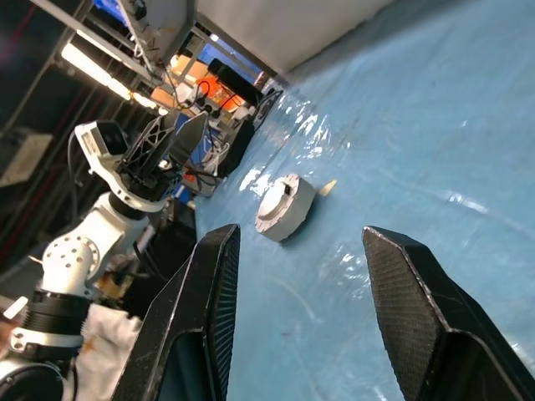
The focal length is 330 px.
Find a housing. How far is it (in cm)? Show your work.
Position in the image: (284, 210)
Opposite edges: (267, 236), (302, 177)
Size in the image = √((302 − 267)² + (236 − 177)²) = 69 px
True size ≈ 8.4 cm
Distance from the camera = focal length × true size ÷ size in the image = 330 × 8.4 ÷ 69 = 40.2 cm
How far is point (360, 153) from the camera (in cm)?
38.8
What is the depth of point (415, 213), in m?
0.258
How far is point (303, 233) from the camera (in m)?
0.404
